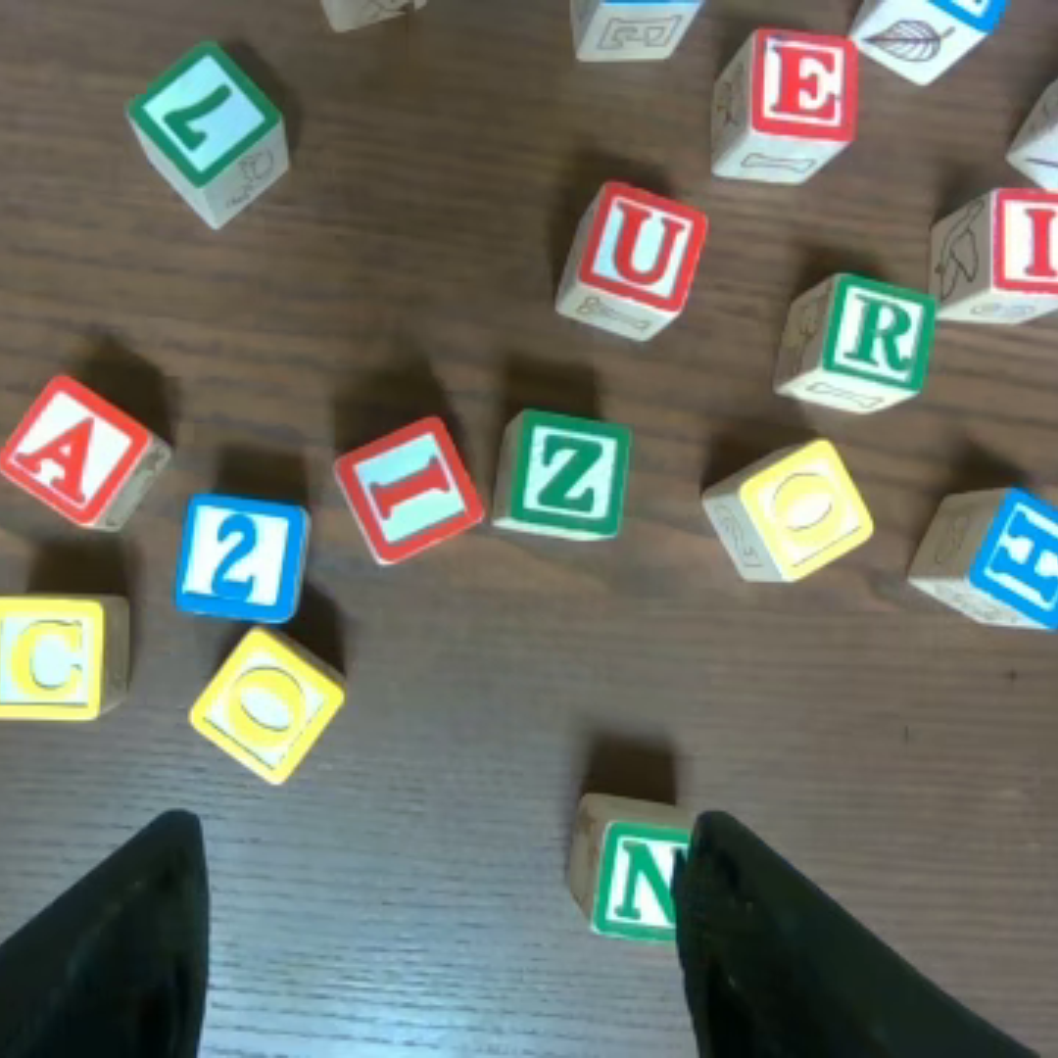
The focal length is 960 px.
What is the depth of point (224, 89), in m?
0.246
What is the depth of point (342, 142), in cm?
27.9
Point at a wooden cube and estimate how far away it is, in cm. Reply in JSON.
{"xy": [786, 104], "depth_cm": 26.0}
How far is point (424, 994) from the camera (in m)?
0.272
